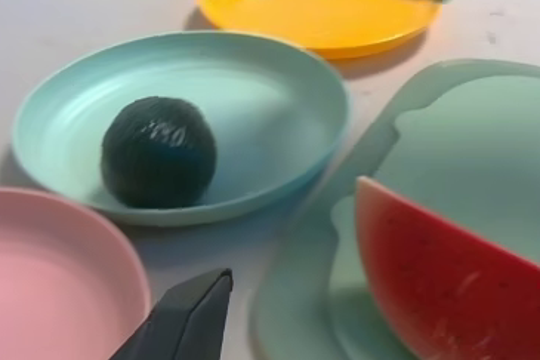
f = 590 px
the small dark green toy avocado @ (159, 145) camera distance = 11.2 in
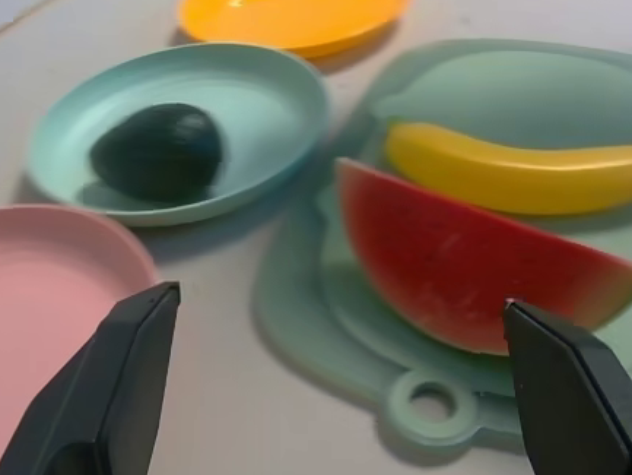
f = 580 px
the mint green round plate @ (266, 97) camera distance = 16.0 in
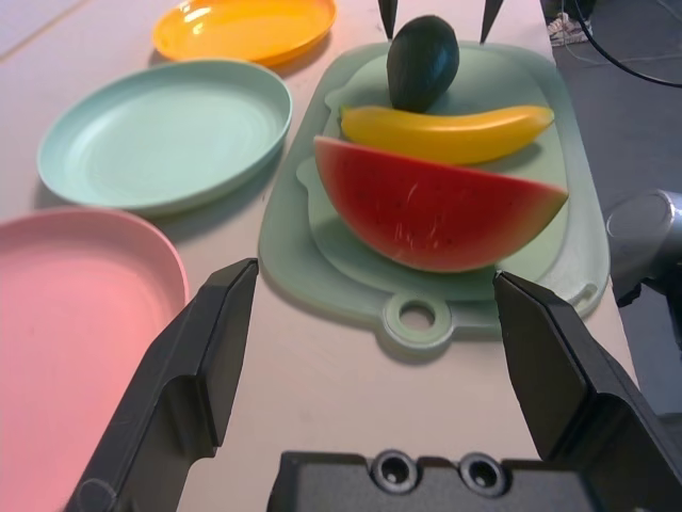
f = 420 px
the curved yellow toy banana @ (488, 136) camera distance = 11.1 in
